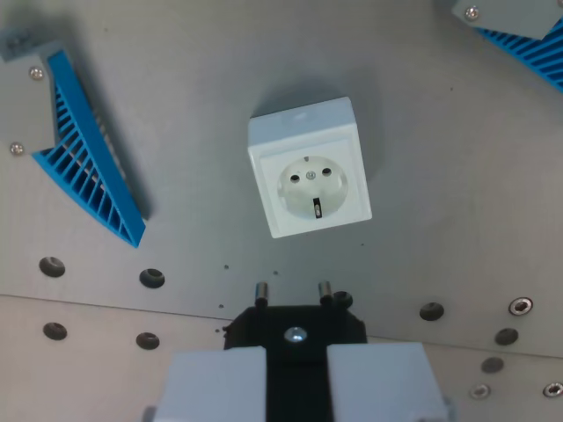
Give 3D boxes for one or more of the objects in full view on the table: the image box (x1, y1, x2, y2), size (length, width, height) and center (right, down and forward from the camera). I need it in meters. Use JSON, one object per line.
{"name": "white power socket", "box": [248, 98, 371, 238], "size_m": [0.061, 0.060, 0.050], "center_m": [0.017, -0.028, 0.318]}

